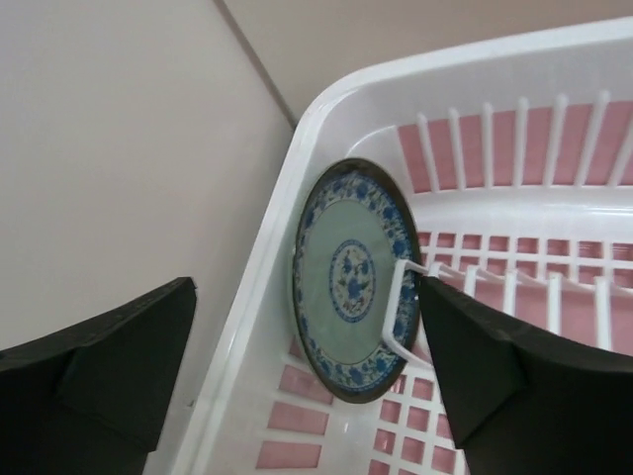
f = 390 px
(1) Give me the depth of the point at (32,215). Tell me briefly.
Solution: The camera is 26.6 centimetres from the point at (32,215).
(2) Give me the depth of the point at (16,125). Tell me briefly.
Solution: The camera is 25.3 centimetres from the point at (16,125).
(3) Give me the depth of the white divider rib seen at (393,297). Tell me briefly.
Solution: The camera is 26.4 centimetres from the white divider rib seen at (393,297).
(4) Give me the depth of the dark teal plate seen at (346,267). Tell me briefly.
Solution: The camera is 24.6 centimetres from the dark teal plate seen at (346,267).
